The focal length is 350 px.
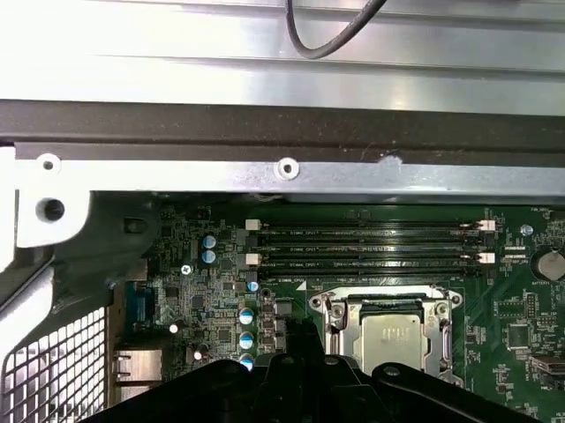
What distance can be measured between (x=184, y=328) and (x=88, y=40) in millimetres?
212

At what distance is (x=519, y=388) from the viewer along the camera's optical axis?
23.6 cm

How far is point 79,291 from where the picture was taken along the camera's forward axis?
0.121 m

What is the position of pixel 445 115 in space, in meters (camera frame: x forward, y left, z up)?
(0.079, -0.037, 0.023)

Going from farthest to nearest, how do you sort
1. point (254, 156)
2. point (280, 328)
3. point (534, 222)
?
point (534, 222) → point (280, 328) → point (254, 156)

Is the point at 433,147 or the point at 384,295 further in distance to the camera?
the point at 384,295

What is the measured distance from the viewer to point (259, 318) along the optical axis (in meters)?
0.225

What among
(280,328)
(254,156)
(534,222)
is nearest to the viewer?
(254,156)

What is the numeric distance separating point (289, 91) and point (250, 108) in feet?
0.643

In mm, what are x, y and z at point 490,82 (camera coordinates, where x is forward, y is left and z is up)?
(270, -164, 106)

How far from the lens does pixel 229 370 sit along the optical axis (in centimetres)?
10.7

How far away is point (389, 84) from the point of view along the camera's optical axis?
0.867 ft

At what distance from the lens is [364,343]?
222 mm

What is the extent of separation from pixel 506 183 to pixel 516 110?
0.242 meters

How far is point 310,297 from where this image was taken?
0.228 metres

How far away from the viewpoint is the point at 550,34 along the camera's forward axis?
27.5 cm

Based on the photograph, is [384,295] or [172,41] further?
[172,41]

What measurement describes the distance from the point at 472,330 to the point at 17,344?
25.0 centimetres

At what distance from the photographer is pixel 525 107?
10.67 inches

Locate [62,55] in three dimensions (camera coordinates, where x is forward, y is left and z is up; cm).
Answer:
(24.3, 15.4, 11.4)

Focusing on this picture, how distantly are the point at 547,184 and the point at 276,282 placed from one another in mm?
167

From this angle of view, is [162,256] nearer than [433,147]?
No

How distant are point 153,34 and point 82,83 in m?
0.061
